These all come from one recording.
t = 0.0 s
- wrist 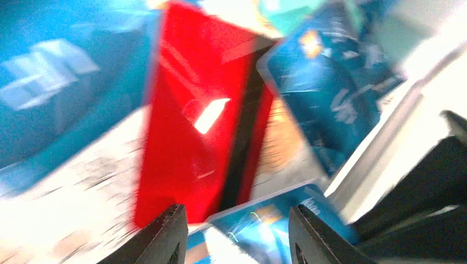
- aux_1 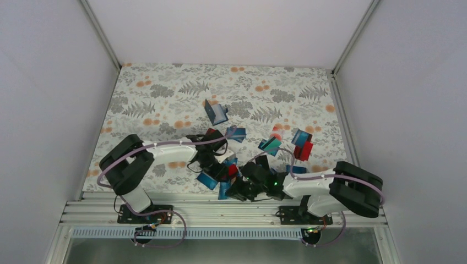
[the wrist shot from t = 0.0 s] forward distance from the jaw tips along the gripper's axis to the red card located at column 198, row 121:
0.6in.
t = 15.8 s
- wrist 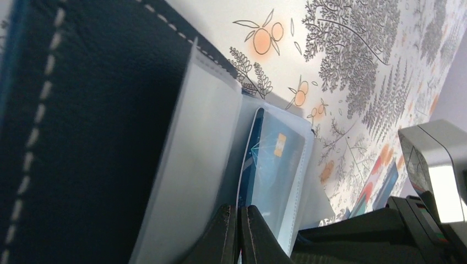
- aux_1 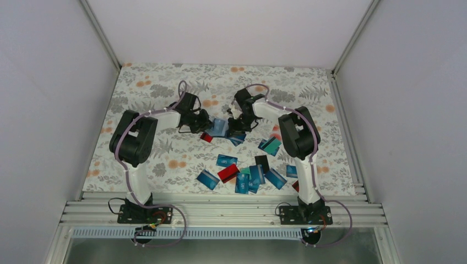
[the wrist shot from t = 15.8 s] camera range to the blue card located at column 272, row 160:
5.1in.
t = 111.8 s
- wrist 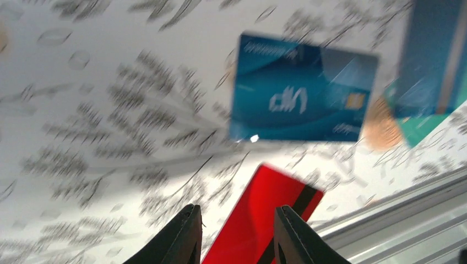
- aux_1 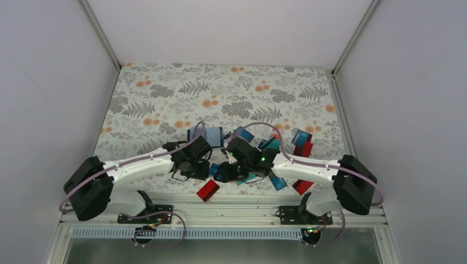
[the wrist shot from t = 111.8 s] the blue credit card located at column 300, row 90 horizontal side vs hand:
Right.
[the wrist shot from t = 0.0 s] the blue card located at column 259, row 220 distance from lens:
4.7in.
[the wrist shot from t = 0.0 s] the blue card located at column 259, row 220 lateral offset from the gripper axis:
Right by 0.4in.
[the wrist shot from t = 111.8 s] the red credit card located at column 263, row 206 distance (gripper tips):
2.1in.
